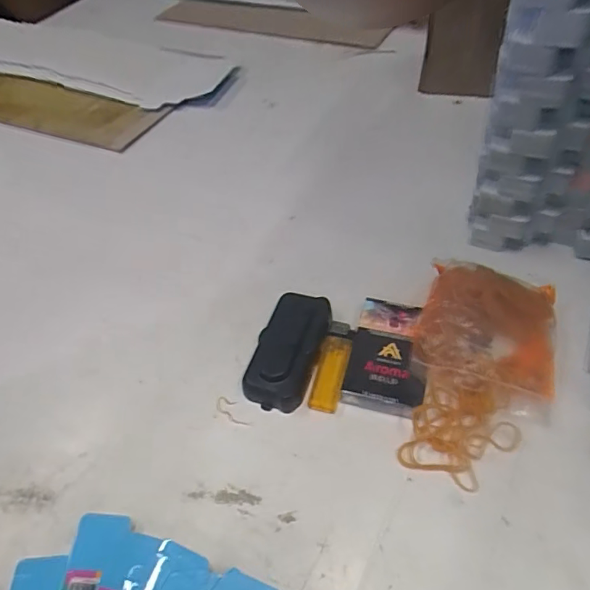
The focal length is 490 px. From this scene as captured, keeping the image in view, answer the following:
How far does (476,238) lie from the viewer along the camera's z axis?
0.475 m

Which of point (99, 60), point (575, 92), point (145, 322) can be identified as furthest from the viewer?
point (99, 60)

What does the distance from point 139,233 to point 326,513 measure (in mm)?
364

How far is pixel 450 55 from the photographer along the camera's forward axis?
648 mm

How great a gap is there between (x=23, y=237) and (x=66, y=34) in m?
0.480

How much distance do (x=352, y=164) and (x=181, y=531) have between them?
445 mm

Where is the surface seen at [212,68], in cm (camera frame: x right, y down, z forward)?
(-13.3, -36.5, 78.3)

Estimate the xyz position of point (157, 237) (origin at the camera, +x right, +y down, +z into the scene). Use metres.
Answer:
(-0.151, -0.063, 0.535)

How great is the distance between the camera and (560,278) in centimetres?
44.2

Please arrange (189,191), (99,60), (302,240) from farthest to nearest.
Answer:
(99,60)
(189,191)
(302,240)

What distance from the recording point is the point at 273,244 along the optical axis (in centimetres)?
50.7

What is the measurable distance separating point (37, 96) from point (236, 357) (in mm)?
570

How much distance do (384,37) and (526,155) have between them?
0.479 m

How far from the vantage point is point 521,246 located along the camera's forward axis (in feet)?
1.528

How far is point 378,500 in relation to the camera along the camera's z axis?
331 millimetres

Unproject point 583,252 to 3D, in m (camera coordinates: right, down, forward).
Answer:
(0.268, -0.040, 0.451)

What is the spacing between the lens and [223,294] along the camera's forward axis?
0.465m

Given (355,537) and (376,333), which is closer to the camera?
(355,537)

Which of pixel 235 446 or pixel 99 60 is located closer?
pixel 235 446

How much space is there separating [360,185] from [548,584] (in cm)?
41.5

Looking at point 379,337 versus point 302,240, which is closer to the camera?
point 379,337

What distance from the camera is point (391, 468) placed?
345 millimetres

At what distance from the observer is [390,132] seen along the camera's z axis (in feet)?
2.109
